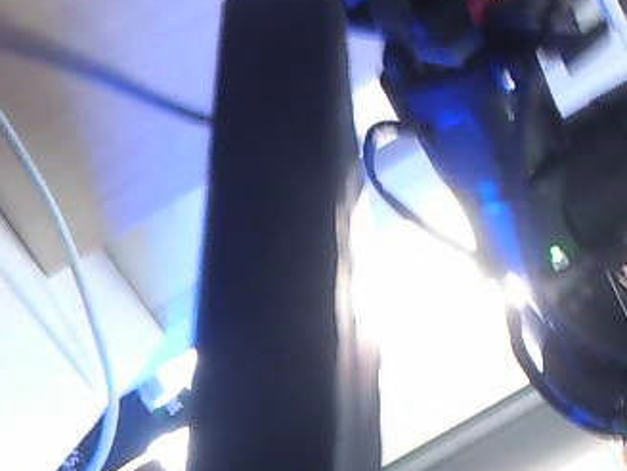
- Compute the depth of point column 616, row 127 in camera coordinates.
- 35.1 centimeters
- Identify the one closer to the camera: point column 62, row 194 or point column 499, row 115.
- point column 499, row 115
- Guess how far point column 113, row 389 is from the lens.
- 56.0 centimeters
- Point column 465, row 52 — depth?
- 30.8 centimeters
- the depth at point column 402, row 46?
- 32.8 centimeters
